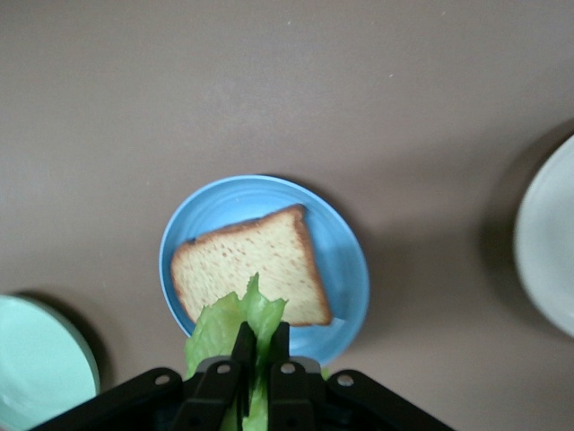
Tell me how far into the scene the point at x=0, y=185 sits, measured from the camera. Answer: Close to 0.390 m.
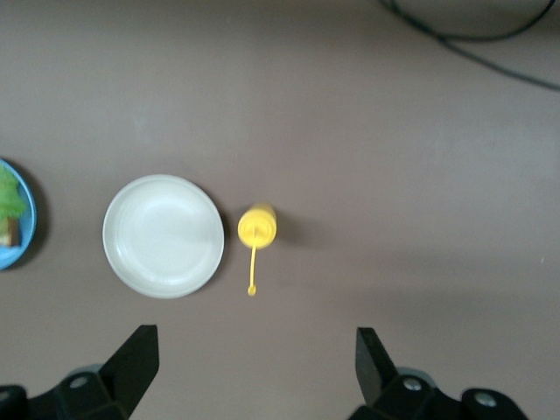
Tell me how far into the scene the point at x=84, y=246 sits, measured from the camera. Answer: Close to 0.575 m.
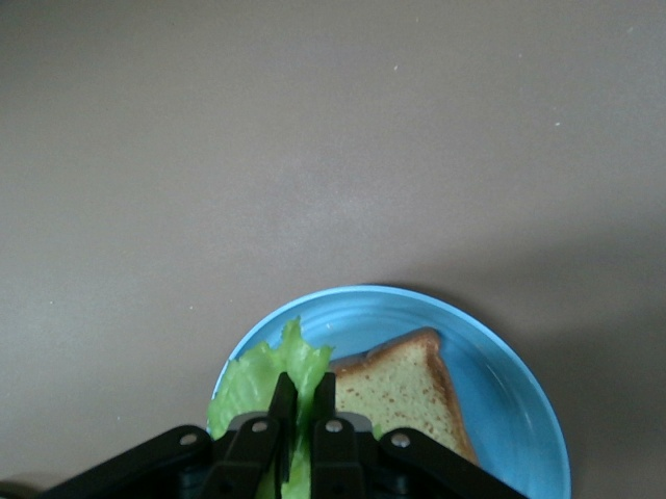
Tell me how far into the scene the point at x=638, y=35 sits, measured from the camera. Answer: Close to 0.204 m.
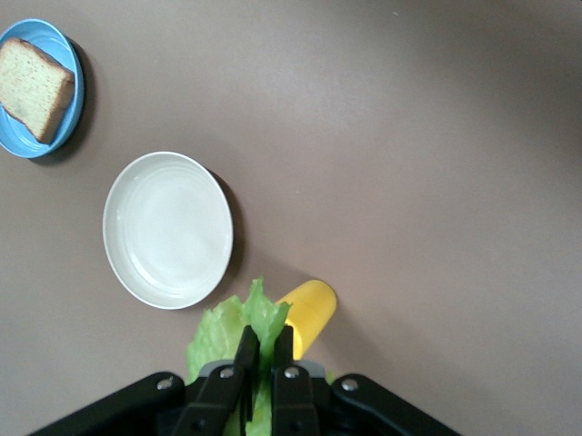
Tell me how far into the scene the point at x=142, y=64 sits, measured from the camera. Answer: Close to 0.471 m.
